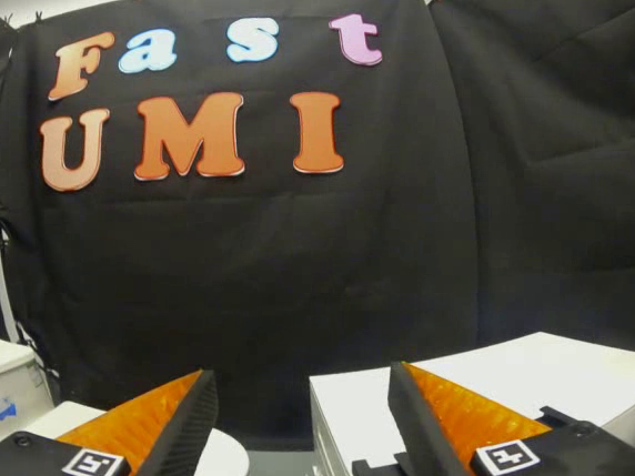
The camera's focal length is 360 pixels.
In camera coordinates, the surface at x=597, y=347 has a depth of 59.0 centimeters.
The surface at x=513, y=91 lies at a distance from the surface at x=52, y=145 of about 176.5 centimeters.
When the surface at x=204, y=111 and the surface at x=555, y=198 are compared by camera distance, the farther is the surface at x=204, y=111.
